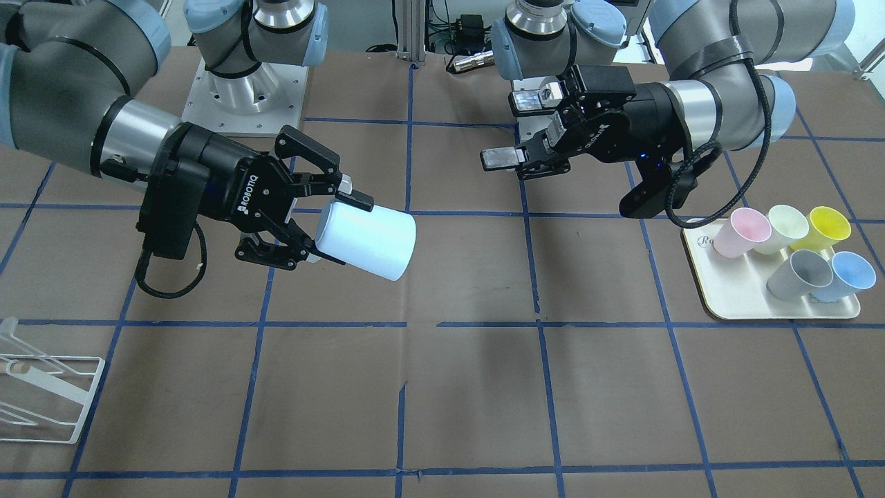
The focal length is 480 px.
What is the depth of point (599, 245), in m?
0.951
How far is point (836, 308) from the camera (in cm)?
90.4
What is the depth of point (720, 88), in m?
0.470
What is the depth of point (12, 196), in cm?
94.3
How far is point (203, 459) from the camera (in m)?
0.728
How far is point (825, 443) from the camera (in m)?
0.782
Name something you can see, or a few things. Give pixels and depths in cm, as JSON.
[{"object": "grey plastic cup", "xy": [803, 270], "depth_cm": 88.7}, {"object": "aluminium frame post", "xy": [411, 14], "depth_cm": 109.4}, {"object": "white wire cup rack", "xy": [73, 379], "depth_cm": 77.3}, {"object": "yellow plastic cup", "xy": [827, 227], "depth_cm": 93.5}, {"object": "pink plastic cup", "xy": [745, 227], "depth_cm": 93.0}, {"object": "cream plastic tray", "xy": [727, 288], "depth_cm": 91.2}]
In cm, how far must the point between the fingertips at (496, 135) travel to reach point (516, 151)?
5.8
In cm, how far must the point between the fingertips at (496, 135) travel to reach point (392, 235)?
14.0
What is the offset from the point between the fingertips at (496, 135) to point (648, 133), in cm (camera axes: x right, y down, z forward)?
14.3, -0.3, 0.6
